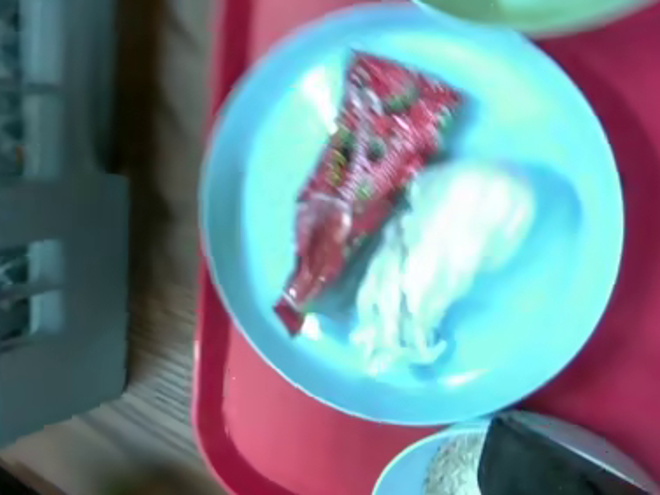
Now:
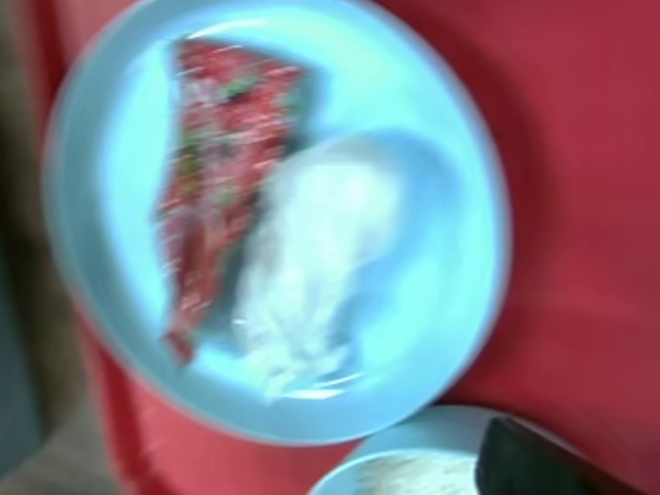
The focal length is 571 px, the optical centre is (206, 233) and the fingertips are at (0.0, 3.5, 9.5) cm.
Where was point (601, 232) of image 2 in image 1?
out of view
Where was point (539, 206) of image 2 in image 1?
[657, 252]
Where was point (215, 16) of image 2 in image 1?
[392, 37]
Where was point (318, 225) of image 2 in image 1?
[453, 225]
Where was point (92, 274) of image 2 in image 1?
[216, 243]
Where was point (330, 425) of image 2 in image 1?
[413, 410]
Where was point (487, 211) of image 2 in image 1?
[603, 244]
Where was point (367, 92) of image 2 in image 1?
[515, 126]
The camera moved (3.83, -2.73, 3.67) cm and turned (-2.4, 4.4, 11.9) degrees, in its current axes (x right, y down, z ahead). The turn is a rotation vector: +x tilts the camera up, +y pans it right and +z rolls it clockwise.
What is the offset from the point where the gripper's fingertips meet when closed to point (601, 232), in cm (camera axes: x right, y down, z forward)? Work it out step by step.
In image 1: out of view, so can't triangulate
Depth by eye ≈ 17.6 cm
Right of the camera = (x - centre x) · depth / focal length = (601 - 206) · 17.6 / 571 = 12.2 cm
Down from the camera = (y - centre y) · depth / focal length = (232 - 233) · 17.6 / 571 = 0.0 cm
Offset = (right, down, depth) - fingertips = (12.2, 0.0, 17.6) - (0.0, 3.5, 9.5) = (12.2, -3.5, 8.1) cm
Between the fingers? no
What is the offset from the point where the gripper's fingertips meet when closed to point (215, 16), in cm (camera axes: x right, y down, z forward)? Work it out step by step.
In image 1: (392, 37)
Lens distortion: small
With the camera's turn undone = (392, 37) rotated by (2.4, -4.4, -11.9) degrees = (301, -16)
Disparity in x = 301 - 215 = 86 px
Pixels from centre = 301 - 206 = 95 px
Depth = (focal length · move right - pixels from centre · move ahead) / disparity = (571 · 3.83 - 95 · 3.67) / 86 = (2186.93 - 348.65) / 86 = 1838.28 / 86 = 21.4 cm
Right of the camera = (x - centre x) · depth / focal length = (215 - 206) · 21.4 / 571 = 0.3 cm
Down from the camera = (y - centre y) · depth / focal length = (16 - 233) · 21.4 / 571 = -8.1 cm
Offset = (right, down, depth) - fingertips = (0.3, -8.1, 21.4) - (0.0, 3.5, 9.5) = (0.3, -11.6, 11.9) cm
Between the fingers? no
